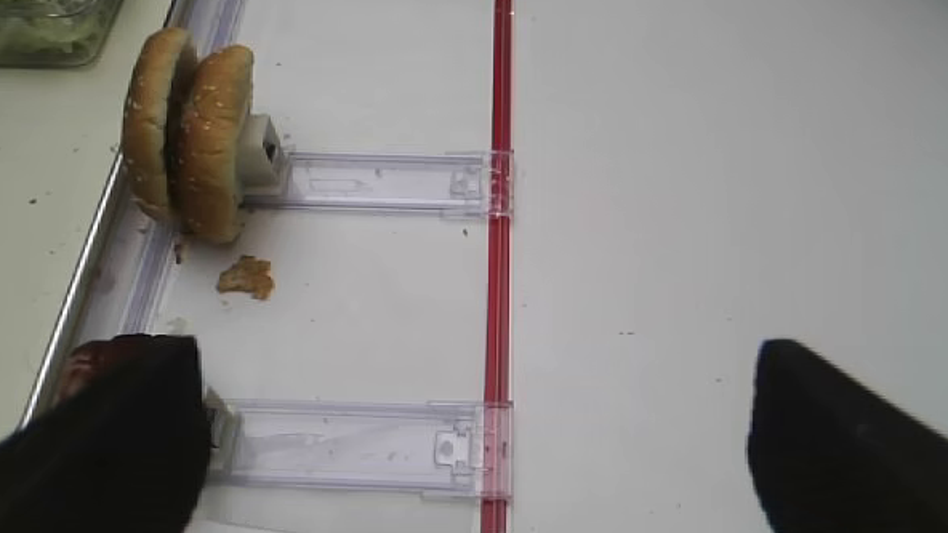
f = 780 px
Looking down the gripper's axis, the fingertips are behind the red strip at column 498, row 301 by 204 mm.
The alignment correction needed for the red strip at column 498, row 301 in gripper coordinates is 10 mm right and 103 mm down.
